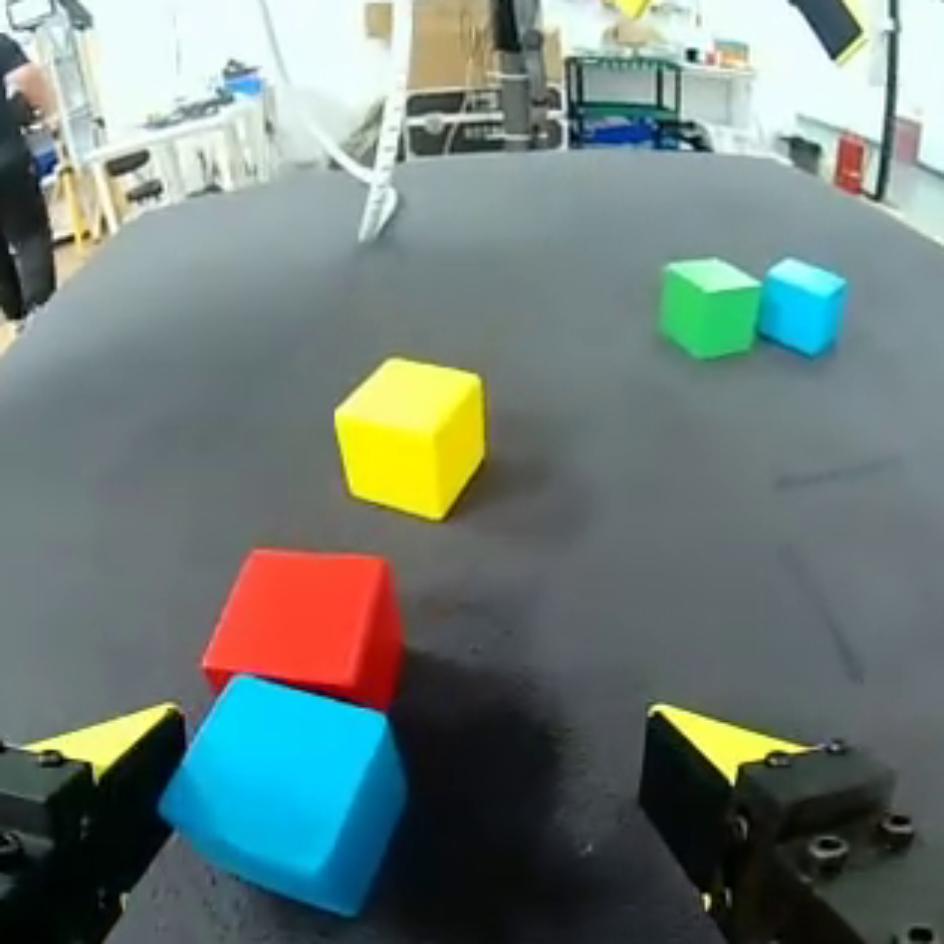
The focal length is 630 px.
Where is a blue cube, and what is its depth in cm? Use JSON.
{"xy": [799, 315], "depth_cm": 22.3}
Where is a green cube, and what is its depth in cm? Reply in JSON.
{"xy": [706, 315], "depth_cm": 21.8}
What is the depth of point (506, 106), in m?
2.148
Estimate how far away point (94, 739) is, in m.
0.085
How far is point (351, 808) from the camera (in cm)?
8.4
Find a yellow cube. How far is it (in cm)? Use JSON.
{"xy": [407, 425], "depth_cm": 15.6}
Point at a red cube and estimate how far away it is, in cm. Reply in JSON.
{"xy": [309, 619], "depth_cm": 11.2}
